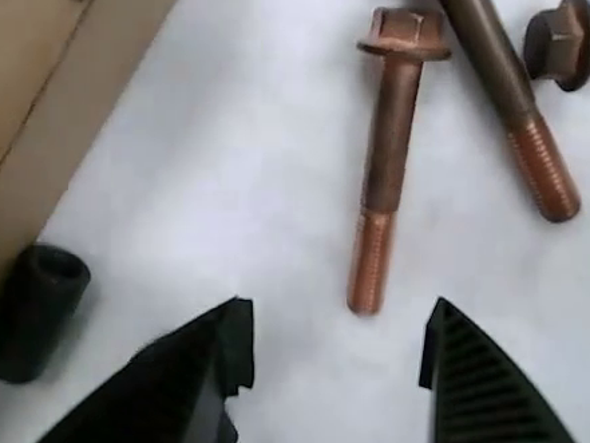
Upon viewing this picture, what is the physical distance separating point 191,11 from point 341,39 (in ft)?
0.123

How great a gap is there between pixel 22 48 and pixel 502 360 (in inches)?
5.24

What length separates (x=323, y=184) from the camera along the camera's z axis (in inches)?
6.23

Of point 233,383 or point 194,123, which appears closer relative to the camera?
point 233,383

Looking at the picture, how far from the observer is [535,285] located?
0.162 meters

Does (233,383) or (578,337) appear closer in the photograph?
(233,383)

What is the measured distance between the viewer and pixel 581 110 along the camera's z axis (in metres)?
0.150

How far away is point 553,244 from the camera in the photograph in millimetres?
159

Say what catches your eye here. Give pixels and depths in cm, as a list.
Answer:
- short black cylindrical sleeve (35, 311): 15.4 cm

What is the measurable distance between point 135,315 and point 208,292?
0.023m

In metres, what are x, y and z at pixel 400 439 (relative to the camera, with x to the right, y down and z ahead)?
(0.031, 0.064, 0.177)

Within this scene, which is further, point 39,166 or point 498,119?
point 498,119

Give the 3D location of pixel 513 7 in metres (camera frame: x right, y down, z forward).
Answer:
(0.051, -0.050, 0.145)

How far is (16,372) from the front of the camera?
158 mm

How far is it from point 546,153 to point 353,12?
57 mm

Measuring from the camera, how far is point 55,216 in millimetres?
166

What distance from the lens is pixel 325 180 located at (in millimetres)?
158

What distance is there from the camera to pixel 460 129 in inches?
6.00
